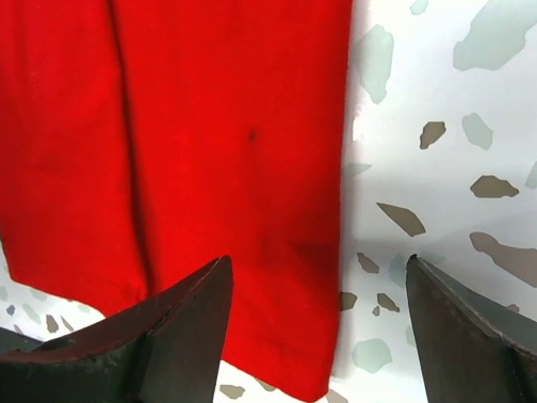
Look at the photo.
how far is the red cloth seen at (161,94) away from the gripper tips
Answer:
9.0 centimeters
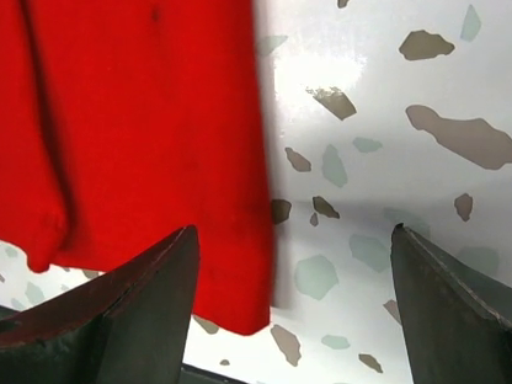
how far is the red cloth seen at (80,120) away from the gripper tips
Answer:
10.1 centimeters
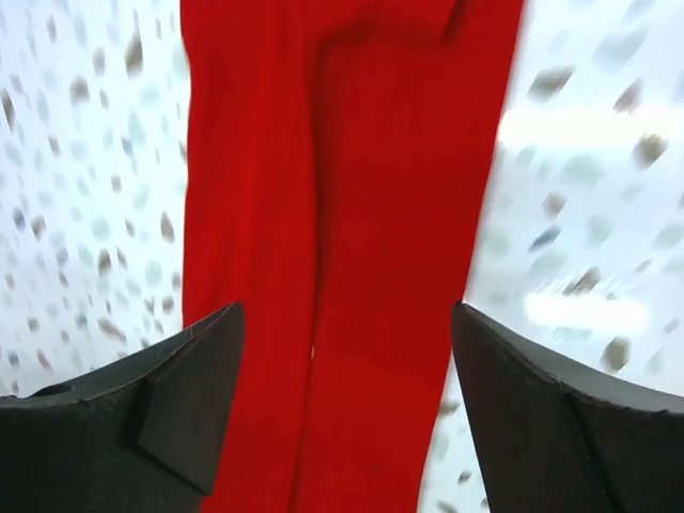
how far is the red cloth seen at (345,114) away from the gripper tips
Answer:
14.9 centimeters
